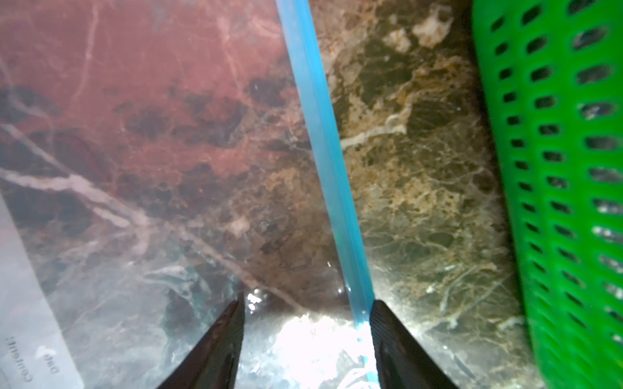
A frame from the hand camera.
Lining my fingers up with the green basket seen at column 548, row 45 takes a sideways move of 62 millimetres to the right.
